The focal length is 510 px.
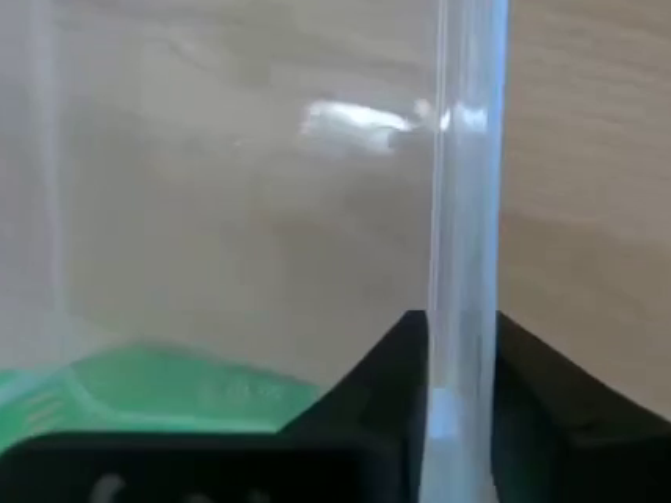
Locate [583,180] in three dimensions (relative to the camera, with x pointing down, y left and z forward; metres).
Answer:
(-0.021, -0.074, 0.142)

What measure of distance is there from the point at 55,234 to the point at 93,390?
57 mm

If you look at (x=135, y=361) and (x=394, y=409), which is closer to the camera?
(x=394, y=409)

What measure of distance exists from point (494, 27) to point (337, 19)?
4.6 cm

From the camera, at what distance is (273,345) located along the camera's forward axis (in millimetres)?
179

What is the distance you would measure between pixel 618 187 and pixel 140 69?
15.1cm

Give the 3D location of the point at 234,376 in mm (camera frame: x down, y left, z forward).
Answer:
(43, 34, 180)

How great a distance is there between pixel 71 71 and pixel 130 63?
0.021 m

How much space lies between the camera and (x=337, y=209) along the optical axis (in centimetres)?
16.2

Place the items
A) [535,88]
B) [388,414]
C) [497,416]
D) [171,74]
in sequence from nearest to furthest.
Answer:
1. [388,414]
2. [497,416]
3. [535,88]
4. [171,74]

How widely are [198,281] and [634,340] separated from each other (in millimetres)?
144

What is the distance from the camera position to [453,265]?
0.156 meters

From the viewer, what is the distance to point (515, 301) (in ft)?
0.511

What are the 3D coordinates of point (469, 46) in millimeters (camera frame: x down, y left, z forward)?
(-59, -39, 140)

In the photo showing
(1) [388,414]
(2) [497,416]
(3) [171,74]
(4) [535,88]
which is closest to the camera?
(1) [388,414]

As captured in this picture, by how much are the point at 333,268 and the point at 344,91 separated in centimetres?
5.6

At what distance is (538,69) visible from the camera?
0.452 feet

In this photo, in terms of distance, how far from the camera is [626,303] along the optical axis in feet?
0.482

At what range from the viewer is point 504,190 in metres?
0.148

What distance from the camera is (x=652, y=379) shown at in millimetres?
150

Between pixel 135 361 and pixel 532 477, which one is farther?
pixel 135 361

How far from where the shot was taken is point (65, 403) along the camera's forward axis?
203 millimetres

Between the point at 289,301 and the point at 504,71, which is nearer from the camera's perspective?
the point at 504,71
